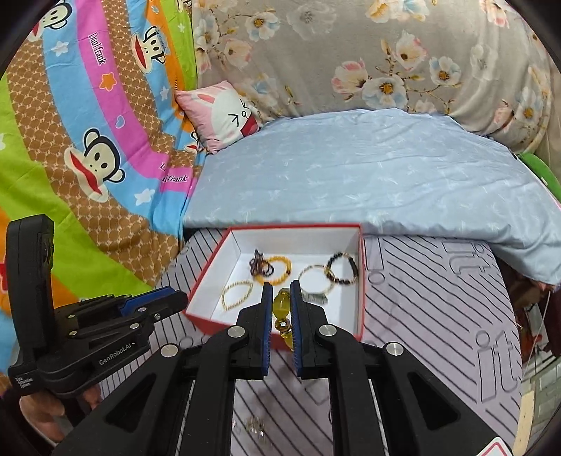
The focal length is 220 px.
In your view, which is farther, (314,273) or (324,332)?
(314,273)

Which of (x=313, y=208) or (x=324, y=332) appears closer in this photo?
(x=324, y=332)

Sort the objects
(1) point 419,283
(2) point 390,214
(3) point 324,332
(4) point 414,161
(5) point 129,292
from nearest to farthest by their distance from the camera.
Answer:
(3) point 324,332 → (1) point 419,283 → (2) point 390,214 → (5) point 129,292 → (4) point 414,161

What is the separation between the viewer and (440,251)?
31.0 cm

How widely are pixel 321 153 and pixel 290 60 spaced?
1.921ft

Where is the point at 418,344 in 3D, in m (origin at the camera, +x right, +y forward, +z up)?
(0.177, 0.215, -0.140)

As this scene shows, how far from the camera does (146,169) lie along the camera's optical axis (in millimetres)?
561

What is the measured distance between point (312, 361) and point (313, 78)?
1108mm

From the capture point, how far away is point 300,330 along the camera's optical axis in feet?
0.269

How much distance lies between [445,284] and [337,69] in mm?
976

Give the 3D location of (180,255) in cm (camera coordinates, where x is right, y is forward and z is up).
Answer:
(-23.3, 46.1, -4.3)

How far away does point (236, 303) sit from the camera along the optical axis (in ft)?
1.089

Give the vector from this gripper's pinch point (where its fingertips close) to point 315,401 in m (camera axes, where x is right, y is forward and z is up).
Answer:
(0.039, 0.071, -0.158)

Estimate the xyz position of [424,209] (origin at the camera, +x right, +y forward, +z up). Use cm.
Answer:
(27.9, 35.6, 5.2)

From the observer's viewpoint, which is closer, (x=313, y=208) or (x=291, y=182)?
(x=313, y=208)

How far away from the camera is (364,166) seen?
525 mm

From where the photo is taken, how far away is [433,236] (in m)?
0.333

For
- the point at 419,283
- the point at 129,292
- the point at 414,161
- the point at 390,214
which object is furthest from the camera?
the point at 414,161

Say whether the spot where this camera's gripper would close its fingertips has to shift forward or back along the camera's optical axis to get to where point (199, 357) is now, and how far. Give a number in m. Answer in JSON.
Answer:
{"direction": "back", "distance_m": 0.066}

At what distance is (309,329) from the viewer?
8.3 cm

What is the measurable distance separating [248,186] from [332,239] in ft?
0.975

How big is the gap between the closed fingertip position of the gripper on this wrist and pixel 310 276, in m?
0.223

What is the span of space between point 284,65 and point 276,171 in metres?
0.663

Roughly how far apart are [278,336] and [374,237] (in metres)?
0.254

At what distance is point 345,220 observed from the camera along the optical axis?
38.0 cm

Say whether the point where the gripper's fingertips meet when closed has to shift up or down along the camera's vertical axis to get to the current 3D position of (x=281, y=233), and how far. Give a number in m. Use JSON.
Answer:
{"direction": "up", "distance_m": 0.041}

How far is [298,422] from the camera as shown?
0.183 meters
